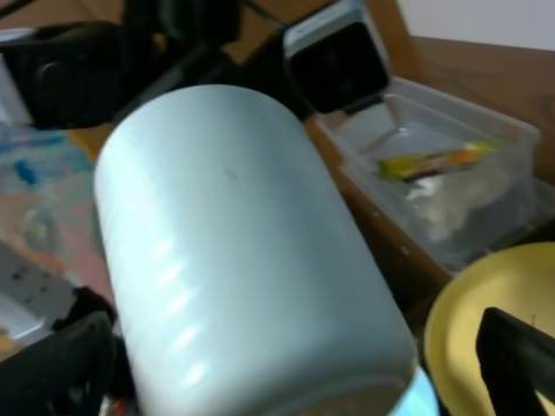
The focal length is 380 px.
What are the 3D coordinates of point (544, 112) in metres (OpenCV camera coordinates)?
(0.352, -0.126, 0.480)

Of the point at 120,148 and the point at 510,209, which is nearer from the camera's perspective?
the point at 120,148

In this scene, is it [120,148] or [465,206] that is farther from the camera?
[465,206]

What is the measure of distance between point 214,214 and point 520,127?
0.357 m

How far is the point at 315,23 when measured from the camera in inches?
6.83

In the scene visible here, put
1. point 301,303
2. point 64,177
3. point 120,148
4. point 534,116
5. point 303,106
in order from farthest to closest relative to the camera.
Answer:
point 64,177 > point 534,116 > point 303,106 > point 120,148 > point 301,303

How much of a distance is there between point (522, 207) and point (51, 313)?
1.718ft

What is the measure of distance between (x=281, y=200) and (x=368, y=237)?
430 millimetres

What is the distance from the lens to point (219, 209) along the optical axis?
0.276ft

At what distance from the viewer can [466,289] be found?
1.131ft

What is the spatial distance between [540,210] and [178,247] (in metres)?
0.411

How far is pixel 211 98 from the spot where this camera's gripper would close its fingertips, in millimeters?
68

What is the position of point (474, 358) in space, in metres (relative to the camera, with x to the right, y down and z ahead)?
(0.165, 0.126, 0.307)

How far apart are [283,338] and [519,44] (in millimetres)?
749

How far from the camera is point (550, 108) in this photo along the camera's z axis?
478 millimetres

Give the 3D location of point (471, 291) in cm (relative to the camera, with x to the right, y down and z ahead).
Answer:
(18.0, 7.8, 34.2)

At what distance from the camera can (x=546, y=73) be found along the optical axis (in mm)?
538

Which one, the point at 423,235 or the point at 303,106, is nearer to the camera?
the point at 303,106

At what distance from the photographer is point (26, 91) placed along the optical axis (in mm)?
232

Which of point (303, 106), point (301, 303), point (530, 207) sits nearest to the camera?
point (301, 303)

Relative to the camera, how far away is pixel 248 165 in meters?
0.092

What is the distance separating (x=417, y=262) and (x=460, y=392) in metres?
0.152

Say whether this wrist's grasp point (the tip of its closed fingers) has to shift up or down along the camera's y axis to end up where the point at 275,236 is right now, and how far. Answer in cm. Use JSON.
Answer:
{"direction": "up", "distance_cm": 2.8}

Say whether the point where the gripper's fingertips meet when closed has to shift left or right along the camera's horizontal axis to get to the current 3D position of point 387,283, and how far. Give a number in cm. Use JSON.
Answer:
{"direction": "right", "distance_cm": 12.4}

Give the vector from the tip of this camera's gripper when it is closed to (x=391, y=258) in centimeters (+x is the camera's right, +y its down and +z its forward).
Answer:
(13.5, 2.6, 35.4)

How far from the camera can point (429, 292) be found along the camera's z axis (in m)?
0.384

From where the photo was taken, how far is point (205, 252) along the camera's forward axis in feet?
0.258
